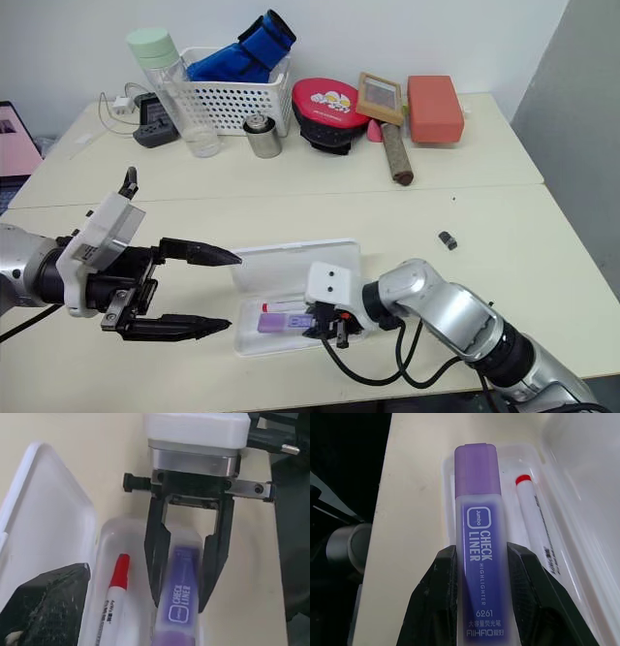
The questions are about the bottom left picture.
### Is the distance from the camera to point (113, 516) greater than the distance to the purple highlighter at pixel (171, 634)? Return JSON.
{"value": true}

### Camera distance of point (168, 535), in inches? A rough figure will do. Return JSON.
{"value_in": 10}

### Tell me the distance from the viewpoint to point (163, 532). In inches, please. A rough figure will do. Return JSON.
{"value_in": 9}

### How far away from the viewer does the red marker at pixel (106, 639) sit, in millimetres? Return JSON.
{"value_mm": 246}

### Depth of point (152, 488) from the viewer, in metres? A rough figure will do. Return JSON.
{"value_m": 0.23}

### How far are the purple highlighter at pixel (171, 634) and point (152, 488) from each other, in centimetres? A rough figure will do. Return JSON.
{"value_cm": 10}

